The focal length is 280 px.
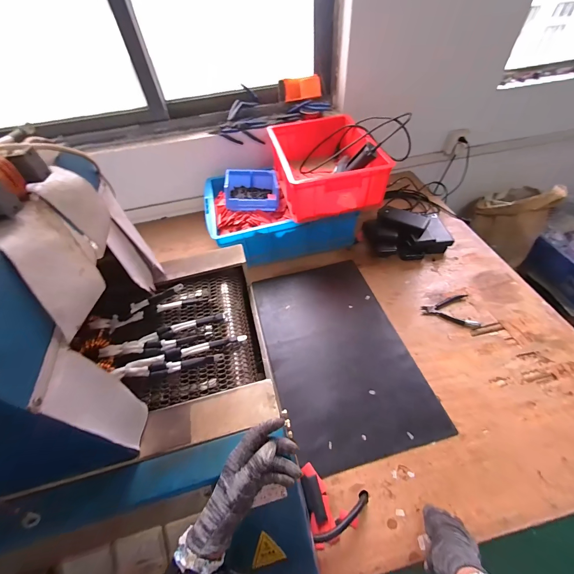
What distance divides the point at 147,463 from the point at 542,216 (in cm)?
177.0

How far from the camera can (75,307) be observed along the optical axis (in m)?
0.326

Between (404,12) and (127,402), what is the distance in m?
1.410

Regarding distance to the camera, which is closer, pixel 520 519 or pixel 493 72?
pixel 520 519

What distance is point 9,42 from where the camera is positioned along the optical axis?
93.9 cm

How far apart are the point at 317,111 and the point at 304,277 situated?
0.607 meters

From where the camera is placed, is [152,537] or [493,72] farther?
[493,72]

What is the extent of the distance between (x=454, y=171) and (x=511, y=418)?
104.8 cm

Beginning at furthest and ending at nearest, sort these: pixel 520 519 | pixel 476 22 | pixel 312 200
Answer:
pixel 476 22 → pixel 312 200 → pixel 520 519

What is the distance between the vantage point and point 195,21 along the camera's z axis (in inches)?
34.47

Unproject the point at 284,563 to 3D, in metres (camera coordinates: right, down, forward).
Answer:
(-0.003, 0.380, 0.383)

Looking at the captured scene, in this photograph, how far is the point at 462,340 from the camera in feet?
2.438

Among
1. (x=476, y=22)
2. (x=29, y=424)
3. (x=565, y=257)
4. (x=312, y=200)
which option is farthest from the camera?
(x=565, y=257)

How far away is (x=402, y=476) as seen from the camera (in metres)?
0.563

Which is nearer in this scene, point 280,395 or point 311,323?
point 280,395

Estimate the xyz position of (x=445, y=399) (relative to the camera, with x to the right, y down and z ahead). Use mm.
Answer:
(372, 264, 652)

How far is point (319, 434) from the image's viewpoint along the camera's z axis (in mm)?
624

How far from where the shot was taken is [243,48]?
37.46 inches

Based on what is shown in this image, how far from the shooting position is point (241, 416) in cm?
44.3

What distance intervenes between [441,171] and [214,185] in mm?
1005

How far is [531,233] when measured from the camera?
136.4cm

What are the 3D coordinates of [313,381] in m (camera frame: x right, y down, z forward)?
(0.068, 0.243, 0.715)

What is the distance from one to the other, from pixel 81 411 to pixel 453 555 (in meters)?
0.557
